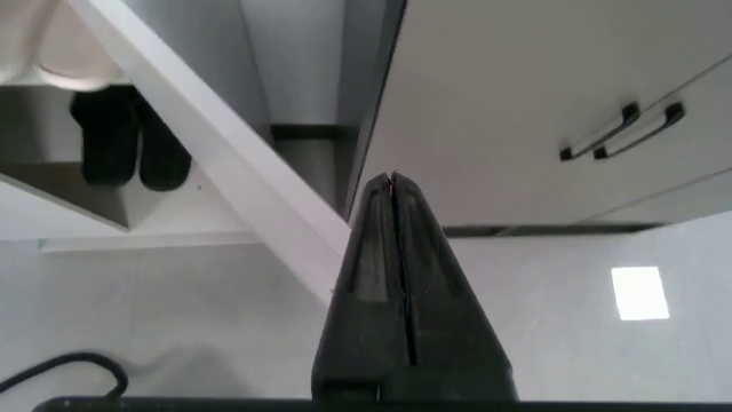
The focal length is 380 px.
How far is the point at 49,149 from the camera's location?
0.638 meters

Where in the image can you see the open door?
[217,136]

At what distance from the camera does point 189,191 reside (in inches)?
33.59

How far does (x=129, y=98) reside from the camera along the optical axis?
2.030ft
